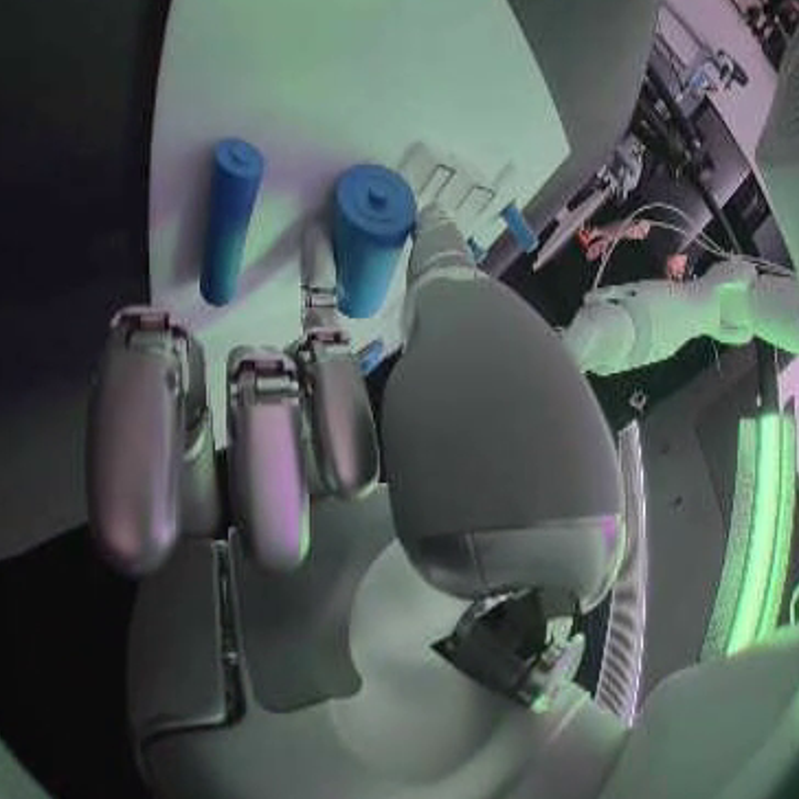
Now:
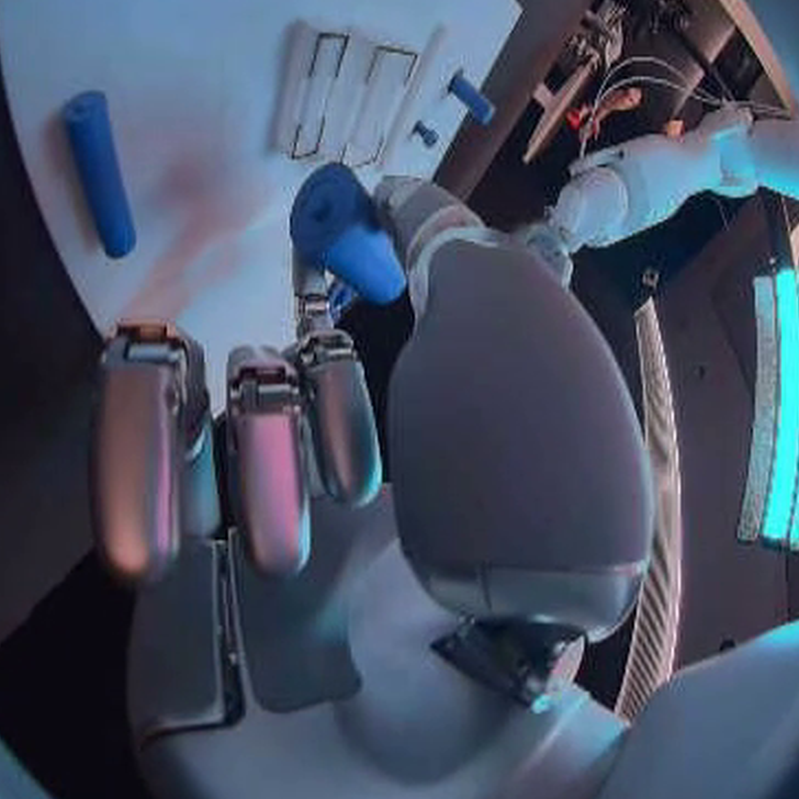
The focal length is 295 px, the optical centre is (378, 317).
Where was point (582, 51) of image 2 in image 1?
[602, 176]
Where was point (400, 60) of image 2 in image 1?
[482, 195]
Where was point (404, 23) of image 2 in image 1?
[488, 157]
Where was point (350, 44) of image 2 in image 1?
[454, 177]
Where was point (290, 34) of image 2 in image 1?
[409, 151]
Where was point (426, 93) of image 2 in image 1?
[485, 215]
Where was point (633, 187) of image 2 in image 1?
[639, 325]
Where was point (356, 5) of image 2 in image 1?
[462, 138]
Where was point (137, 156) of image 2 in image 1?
[256, 214]
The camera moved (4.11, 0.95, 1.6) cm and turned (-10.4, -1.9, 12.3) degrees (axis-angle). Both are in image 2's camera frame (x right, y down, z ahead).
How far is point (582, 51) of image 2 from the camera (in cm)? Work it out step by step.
In image 1: (602, 176)
Lens distortion: too large to triangulate
Depth ≈ 105.8 cm
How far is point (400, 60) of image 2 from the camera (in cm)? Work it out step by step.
In image 1: (482, 195)
Lens distortion: too large to triangulate
Depth ≈ 14.0 cm
